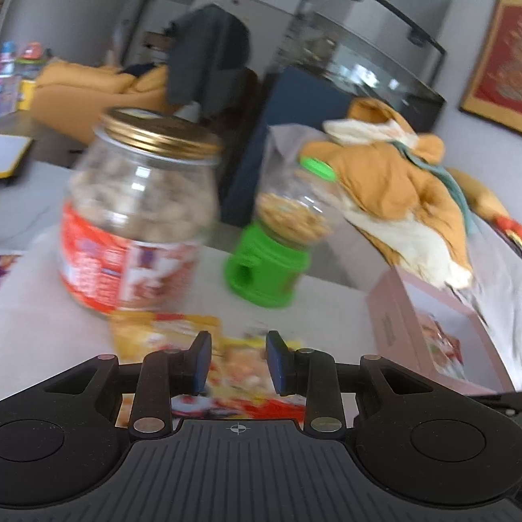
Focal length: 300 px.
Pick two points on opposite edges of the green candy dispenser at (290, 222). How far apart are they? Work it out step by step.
Physical size ≈ 15.0 cm
Edges: (256, 304), (318, 160)
Size in pixels = √((318 − 256)² + (304 − 160)²) = 157 px
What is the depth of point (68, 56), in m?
2.452
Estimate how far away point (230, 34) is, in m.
0.944
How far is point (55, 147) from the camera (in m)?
1.563
